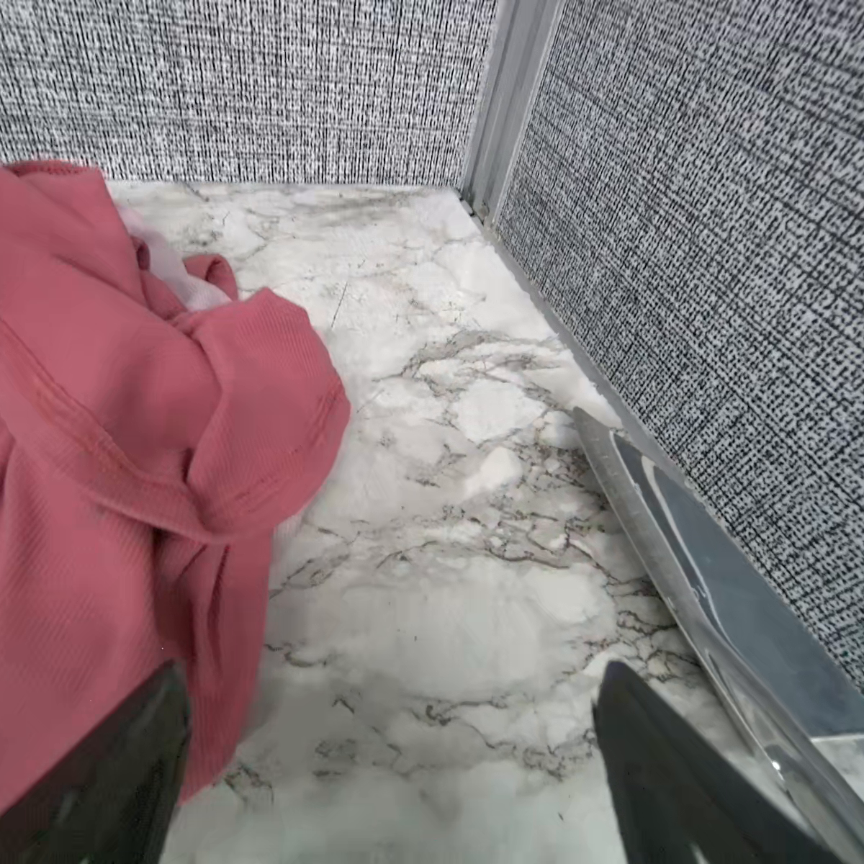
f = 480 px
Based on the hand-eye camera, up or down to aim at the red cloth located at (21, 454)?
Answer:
up
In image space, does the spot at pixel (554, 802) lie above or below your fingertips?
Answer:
below
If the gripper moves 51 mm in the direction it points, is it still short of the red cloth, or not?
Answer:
yep
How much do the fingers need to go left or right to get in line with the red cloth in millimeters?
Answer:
114 mm left
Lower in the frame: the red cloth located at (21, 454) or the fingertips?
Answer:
the fingertips
